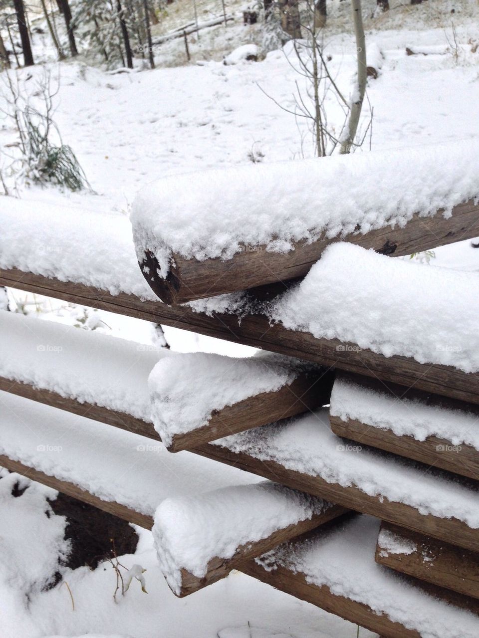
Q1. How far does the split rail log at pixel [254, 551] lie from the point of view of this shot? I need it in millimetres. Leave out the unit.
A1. 1367

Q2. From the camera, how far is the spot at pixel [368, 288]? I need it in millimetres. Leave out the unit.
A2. 1156

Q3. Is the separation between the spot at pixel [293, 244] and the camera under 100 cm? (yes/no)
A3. no

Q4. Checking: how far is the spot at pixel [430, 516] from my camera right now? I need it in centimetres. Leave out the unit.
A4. 124.6

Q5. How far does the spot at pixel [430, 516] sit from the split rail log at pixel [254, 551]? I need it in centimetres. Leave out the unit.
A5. 32.7

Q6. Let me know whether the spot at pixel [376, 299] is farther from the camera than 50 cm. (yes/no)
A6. yes

